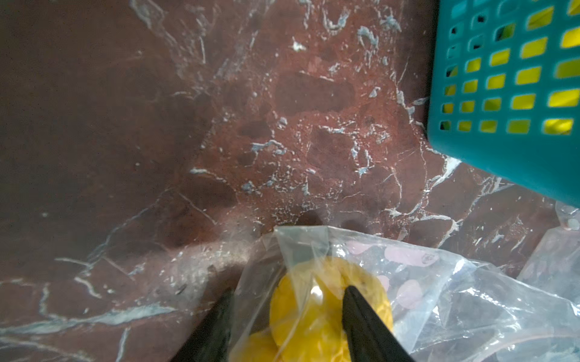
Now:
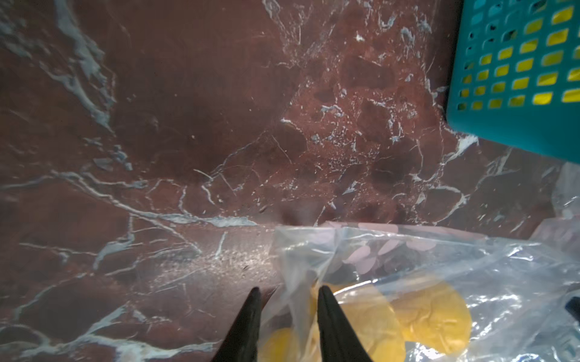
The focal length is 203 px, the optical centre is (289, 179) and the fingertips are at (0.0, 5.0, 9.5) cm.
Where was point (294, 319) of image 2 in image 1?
out of view
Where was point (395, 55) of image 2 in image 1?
[353, 65]
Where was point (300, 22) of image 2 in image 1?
[200, 31]
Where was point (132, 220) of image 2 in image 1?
out of view
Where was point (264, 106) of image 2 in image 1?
[160, 155]
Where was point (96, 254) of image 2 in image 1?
out of view
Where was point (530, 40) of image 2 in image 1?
[534, 40]
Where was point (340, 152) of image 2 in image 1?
[288, 199]
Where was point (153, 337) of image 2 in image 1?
out of view
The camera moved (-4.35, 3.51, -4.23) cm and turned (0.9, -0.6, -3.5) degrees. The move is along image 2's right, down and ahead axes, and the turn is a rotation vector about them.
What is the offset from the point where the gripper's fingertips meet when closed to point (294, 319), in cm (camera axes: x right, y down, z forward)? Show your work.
In image 1: out of view, so can't triangulate
Estimated depth ≈ 16.8 cm
Right of the camera ≈ 0.4 cm
Down from the camera ≈ 10.8 cm
Offset = (right, down, depth) − fingertips = (0.4, 10.8, 16.8) − (0.0, 5.0, 9.5) = (0.4, 5.8, 7.3) cm
Between the fingers? no
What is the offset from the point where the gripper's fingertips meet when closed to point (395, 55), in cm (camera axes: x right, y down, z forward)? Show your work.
In image 1: (353, 65)
Lens distortion: small
With the camera's turn undone = (353, 65) rotated by (-0.9, 0.6, 3.5) degrees = (362, 73)
Parallax in x = 362 − 395 = -33 px
Pixels from centre = 362 − 289 = 73 px
Depth = (focal length × move right − pixels from centre × move ahead) ÷ parallax = (203 × (-4.35) − 73 × (-4.23)) ÷ (-33) = (-883.05 − (-308.79)) ÷ (-33) = -574.26 ÷ (-33) = 17.4 cm
Right of the camera ≈ 9.1 cm
Down from the camera ≈ -10.0 cm
Offset = (right, down, depth) − fingertips = (9.1, -10.0, 17.4) − (0.0, 5.0, 9.5) = (9.1, -15.0, 7.9) cm
Between the fingers? no
